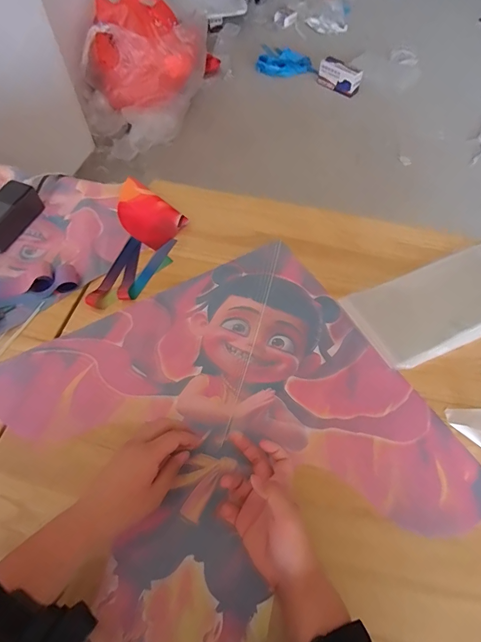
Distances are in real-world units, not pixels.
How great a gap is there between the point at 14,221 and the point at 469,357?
31.30 inches

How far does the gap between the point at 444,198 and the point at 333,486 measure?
141.9 cm

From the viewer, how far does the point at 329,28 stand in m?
2.169

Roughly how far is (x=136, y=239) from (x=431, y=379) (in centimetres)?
55.0

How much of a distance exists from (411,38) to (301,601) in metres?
2.588

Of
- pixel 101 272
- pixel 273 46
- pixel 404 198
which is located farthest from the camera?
pixel 273 46

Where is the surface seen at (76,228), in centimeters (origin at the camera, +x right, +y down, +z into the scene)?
(-29.8, -16.7, 71.1)

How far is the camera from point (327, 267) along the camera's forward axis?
0.672 m

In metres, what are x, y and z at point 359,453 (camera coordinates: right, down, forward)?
(0.161, 0.179, 0.488)

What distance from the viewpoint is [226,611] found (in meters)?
0.404

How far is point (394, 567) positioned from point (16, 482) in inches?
18.75

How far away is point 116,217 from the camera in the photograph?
724 mm

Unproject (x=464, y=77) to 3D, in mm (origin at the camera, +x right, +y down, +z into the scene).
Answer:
(1107, -1189, 1834)

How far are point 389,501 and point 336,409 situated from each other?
5.21 inches

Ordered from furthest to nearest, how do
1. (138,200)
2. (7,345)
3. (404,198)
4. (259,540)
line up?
1. (404,198)
2. (138,200)
3. (7,345)
4. (259,540)

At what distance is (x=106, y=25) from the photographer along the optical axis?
4.899ft

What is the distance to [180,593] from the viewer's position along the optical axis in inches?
16.21

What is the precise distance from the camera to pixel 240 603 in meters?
0.408

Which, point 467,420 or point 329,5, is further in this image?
point 329,5

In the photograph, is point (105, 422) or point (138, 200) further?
point (138, 200)

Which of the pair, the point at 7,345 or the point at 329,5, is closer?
the point at 7,345

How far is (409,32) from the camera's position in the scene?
204.9 centimetres

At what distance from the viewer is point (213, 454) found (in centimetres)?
49.3
